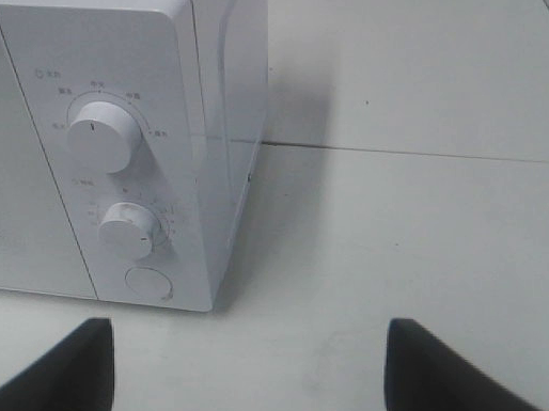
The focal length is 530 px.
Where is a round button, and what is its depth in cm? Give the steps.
Position in the image: (105, 136)
Endpoints: (85, 165), (123, 108)
Span in the image = √((123 − 85)² + (165 − 108)²) = 69 px
Actual span ≈ 3.9 cm
Depth = focal length × actual span / span in the image = 530 × 3.9 / 69 = 30.0 cm
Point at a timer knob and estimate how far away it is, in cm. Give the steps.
Position in the image: (128, 228)
Endpoints: (101, 221), (154, 239)
Span in the image = √((154 − 101)² + (239 − 221)²) = 56 px
Actual span ≈ 3.4 cm
Depth = focal length × actual span / span in the image = 530 × 3.4 / 56 = 32.2 cm
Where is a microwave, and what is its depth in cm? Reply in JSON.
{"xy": [88, 113], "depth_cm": 28.5}
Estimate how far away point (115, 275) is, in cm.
39.6
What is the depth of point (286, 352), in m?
0.402
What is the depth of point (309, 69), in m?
0.711
